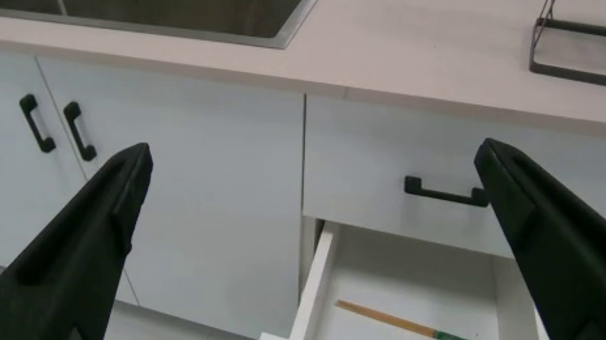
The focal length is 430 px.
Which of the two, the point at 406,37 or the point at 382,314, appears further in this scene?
the point at 382,314

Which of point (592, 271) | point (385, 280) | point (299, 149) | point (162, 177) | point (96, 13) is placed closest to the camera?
point (592, 271)

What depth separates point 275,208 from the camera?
652 millimetres

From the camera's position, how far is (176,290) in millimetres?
872

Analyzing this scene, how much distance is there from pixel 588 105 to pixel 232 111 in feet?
1.315

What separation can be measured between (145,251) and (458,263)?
58.7 cm

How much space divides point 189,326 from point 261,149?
2.072 ft

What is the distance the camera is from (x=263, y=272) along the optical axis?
0.758 metres

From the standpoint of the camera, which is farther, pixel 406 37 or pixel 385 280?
pixel 385 280

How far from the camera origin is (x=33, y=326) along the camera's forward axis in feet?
0.224

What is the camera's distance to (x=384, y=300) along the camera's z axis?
0.741 meters

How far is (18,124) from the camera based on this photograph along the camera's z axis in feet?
2.229

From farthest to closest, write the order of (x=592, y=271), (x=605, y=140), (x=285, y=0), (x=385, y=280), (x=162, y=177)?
1. (x=285, y=0)
2. (x=385, y=280)
3. (x=162, y=177)
4. (x=605, y=140)
5. (x=592, y=271)

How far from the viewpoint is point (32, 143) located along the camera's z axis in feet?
2.296

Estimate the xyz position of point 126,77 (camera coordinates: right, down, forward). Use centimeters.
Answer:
(-23.5, -12.1, 56.5)

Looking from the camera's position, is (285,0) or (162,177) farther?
(285,0)

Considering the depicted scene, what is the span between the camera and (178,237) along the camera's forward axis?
2.482 feet

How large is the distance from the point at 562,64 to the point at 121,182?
22.20 inches

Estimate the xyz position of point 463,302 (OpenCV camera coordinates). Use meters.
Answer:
(0.273, 0.228, 0.742)

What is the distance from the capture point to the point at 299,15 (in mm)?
636

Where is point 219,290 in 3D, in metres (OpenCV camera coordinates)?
(-0.166, 0.238, 0.831)

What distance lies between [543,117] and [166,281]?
0.719 m

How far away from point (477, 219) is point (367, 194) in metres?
0.146
